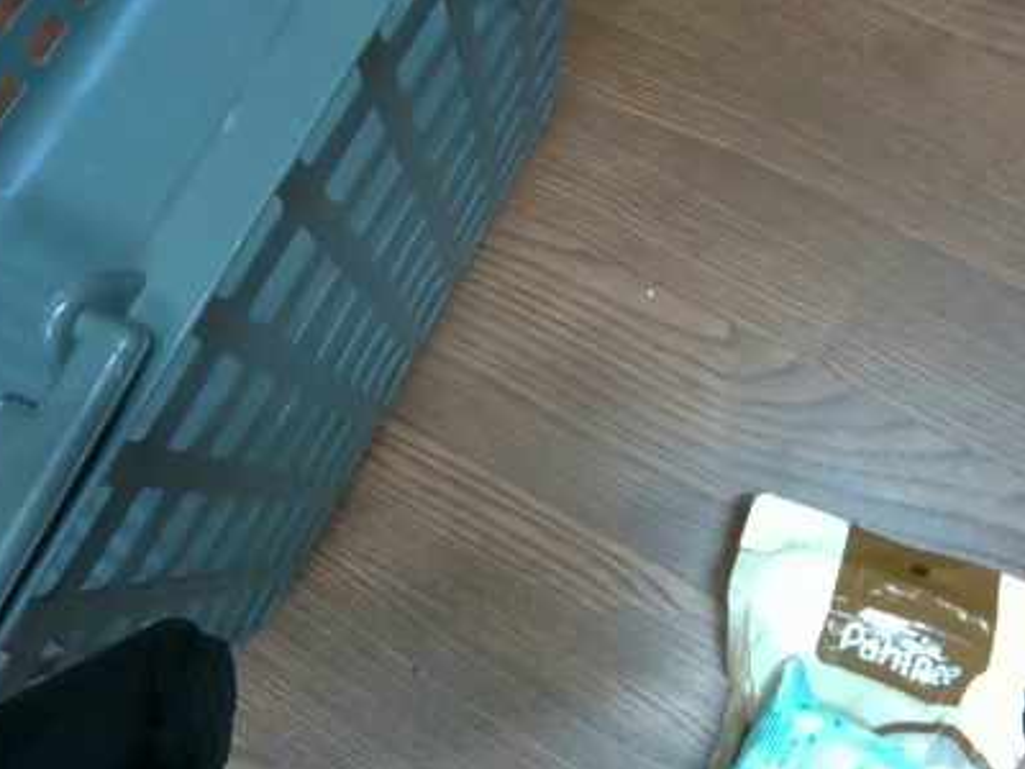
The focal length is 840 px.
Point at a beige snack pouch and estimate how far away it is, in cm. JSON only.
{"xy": [900, 631], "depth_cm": 35.5}
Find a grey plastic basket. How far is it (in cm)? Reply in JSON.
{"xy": [170, 126], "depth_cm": 42.7}
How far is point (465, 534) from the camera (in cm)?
40.1
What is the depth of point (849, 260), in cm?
43.1
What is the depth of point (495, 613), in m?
0.394
